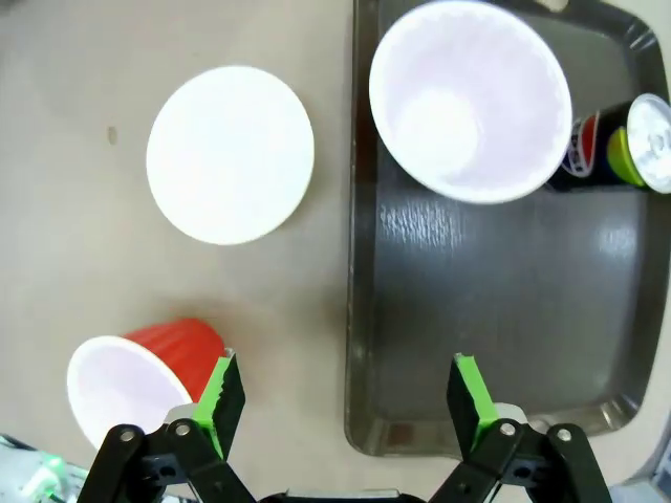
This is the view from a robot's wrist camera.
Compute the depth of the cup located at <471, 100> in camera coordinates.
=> 246 mm
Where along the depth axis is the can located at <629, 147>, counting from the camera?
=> 145 mm
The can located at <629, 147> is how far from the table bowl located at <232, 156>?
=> 229 mm
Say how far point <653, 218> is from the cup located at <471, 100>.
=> 202 mm
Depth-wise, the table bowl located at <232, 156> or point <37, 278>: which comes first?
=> the table bowl located at <232, 156>
